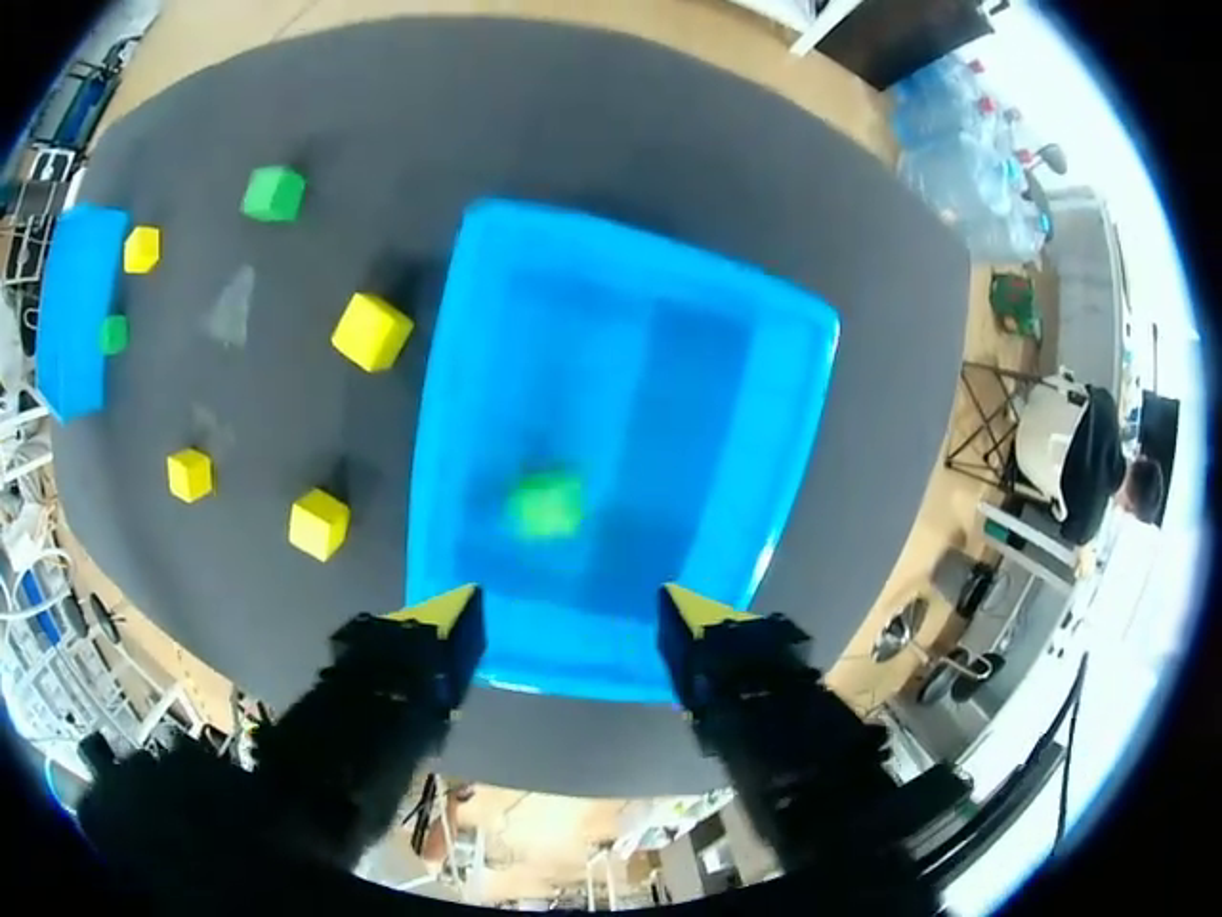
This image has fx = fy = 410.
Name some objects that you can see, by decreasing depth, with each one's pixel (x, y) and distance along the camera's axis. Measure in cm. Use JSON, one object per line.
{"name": "blue plastic tray", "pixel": [686, 386], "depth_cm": 22.3}
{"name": "yellow cube", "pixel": [317, 522], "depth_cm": 20.7}
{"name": "green cube", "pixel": [545, 505], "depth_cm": 20.1}
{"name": "yellow cube", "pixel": [373, 333], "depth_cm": 18.3}

